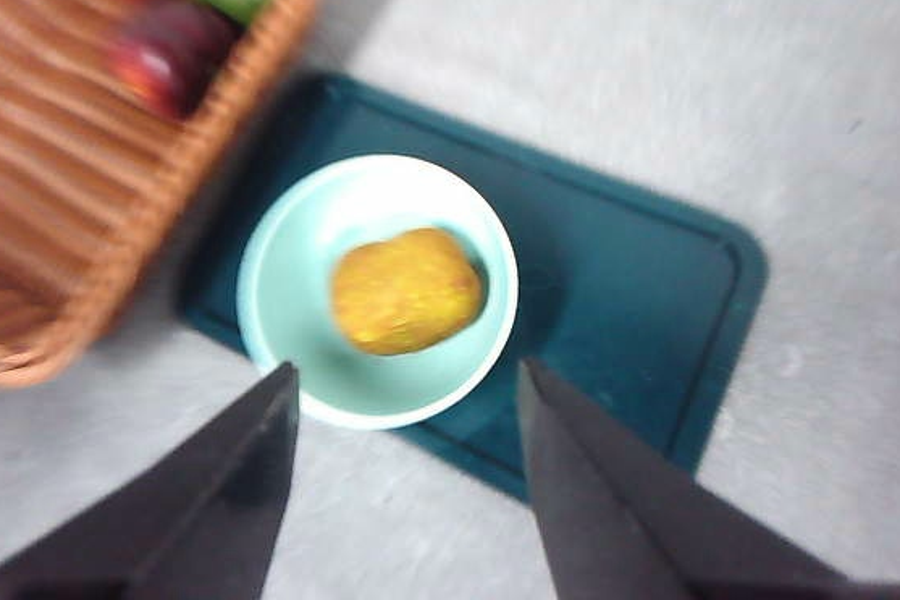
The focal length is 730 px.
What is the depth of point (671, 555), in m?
0.069
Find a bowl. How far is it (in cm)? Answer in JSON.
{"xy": [293, 325], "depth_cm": 34.4}
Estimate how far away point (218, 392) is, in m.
0.371
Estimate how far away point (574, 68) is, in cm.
40.3
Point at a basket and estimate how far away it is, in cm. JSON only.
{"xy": [23, 230], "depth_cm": 40.8}
